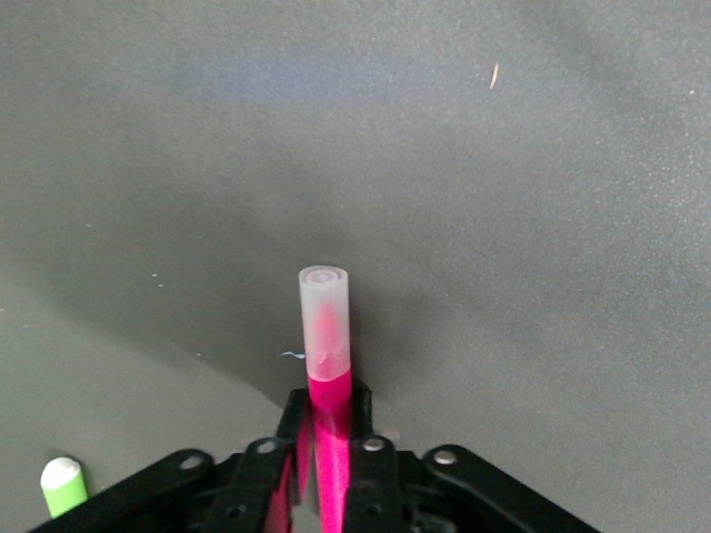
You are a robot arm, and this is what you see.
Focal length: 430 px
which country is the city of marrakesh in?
morocco
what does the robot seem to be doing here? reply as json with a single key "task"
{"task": "holding or picking up a pink marker"}
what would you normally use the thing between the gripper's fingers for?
it looks like a marker, which is normally used for writing, drawing or coloring.
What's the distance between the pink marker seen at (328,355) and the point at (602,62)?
Somewhere around 107 mm.
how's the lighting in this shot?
fairly dim, with soft shadows
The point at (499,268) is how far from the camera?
About 124 mm from the camera.
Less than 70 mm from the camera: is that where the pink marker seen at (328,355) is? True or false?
False
